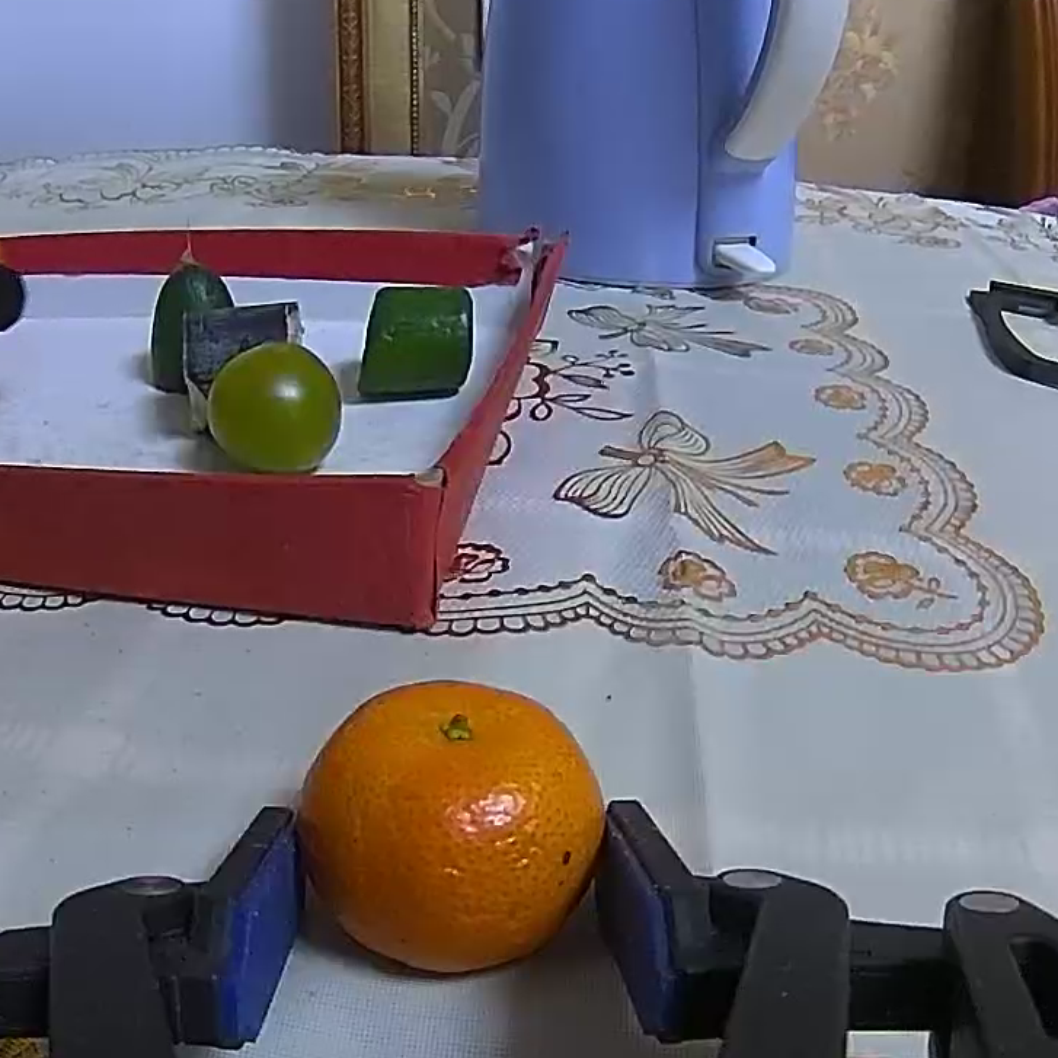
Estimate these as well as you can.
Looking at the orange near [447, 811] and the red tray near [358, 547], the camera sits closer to the orange.
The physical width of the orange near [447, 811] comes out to 1.5 in.
